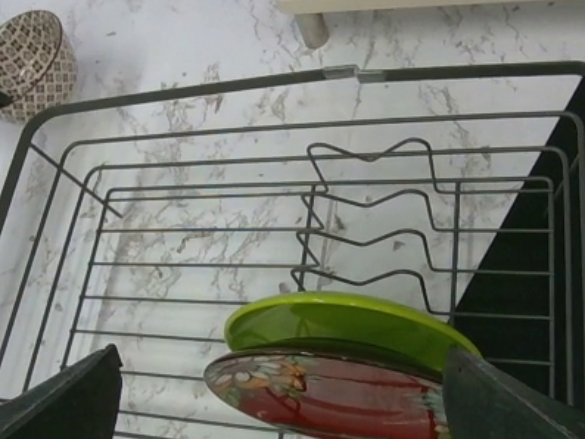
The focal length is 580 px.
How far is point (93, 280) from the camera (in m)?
0.51
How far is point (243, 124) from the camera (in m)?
0.53
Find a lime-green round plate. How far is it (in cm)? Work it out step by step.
Pixel: (344, 318)
Edge pixels: (232, 316), (469, 340)
Size in the image = sqrt((469 - 232)**2 + (340 - 316)**2) = 238 px
Actual size ~ 12.4 cm
Distance from the camera = focal length * actual size / size in the image = 580 * 12.4 / 238 = 30.2 cm
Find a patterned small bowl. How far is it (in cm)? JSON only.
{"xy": [27, 61], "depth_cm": 56.4}
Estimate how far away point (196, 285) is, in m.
0.48
